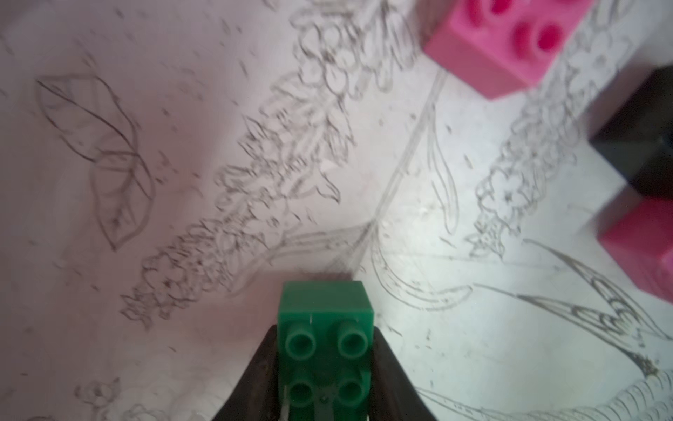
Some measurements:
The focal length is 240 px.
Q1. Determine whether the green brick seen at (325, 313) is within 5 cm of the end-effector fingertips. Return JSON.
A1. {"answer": true}

